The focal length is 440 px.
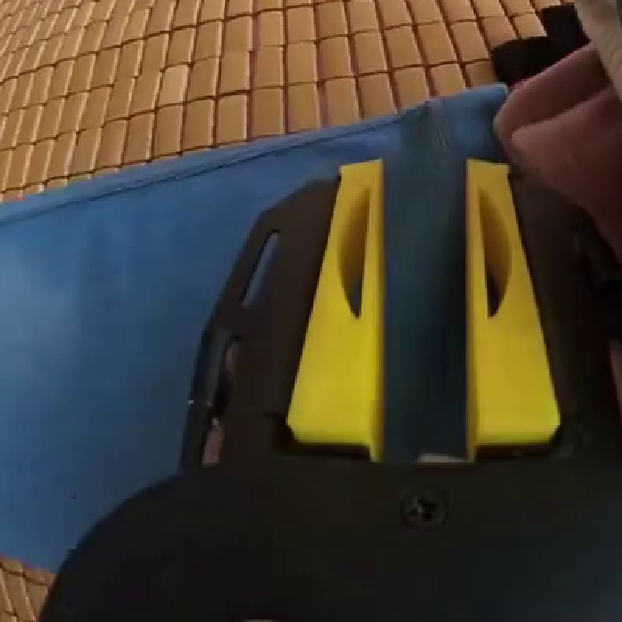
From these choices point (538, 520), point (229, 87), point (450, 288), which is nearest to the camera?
point (538, 520)

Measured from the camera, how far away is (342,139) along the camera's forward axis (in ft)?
0.77

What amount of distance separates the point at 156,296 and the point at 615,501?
234 millimetres

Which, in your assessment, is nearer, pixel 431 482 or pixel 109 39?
pixel 431 482

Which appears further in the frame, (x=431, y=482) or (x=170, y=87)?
(x=170, y=87)

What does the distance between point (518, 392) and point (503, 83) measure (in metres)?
0.23

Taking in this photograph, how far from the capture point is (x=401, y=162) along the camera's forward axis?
0.22 m

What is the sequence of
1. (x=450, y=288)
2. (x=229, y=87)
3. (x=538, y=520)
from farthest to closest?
1. (x=229, y=87)
2. (x=450, y=288)
3. (x=538, y=520)

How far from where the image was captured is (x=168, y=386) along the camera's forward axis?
231mm

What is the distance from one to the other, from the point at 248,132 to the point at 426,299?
15.0cm

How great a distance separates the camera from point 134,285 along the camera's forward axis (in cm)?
24.9

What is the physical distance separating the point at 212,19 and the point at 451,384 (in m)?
0.30

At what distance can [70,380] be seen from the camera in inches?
9.78

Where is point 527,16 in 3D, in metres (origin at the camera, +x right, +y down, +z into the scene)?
(0.146, -0.199, 0.226)

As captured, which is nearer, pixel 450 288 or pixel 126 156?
pixel 450 288

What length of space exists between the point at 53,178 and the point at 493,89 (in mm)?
305

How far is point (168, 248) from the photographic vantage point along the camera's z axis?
0.25 metres

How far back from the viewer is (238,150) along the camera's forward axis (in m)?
0.25

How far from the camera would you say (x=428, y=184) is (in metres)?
0.21

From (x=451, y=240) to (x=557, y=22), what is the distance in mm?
168

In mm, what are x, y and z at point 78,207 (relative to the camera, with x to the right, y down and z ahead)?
(-155, -56, 269)

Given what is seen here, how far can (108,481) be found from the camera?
0.23 metres

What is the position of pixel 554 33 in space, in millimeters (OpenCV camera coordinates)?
(150, -168, 203)
